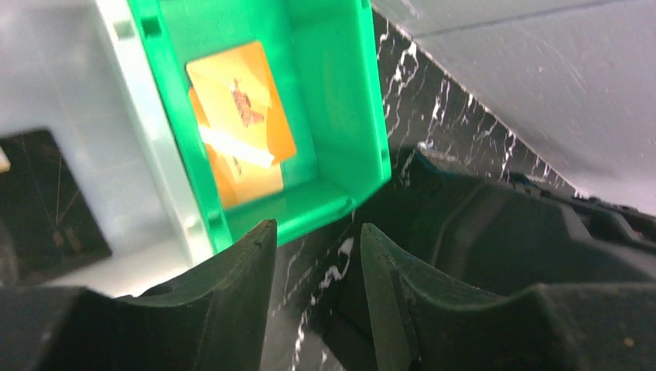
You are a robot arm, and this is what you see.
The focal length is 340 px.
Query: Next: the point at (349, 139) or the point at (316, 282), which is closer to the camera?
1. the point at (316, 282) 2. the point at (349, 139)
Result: 2.
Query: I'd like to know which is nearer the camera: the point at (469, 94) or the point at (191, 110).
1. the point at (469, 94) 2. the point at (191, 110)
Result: 2.
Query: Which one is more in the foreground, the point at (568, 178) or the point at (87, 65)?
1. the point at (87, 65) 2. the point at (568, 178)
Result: 1.
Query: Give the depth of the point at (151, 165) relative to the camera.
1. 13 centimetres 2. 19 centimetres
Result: 2.
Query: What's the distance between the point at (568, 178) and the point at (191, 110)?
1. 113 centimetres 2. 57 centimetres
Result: 2.
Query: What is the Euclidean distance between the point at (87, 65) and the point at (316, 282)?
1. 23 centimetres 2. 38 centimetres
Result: 1.
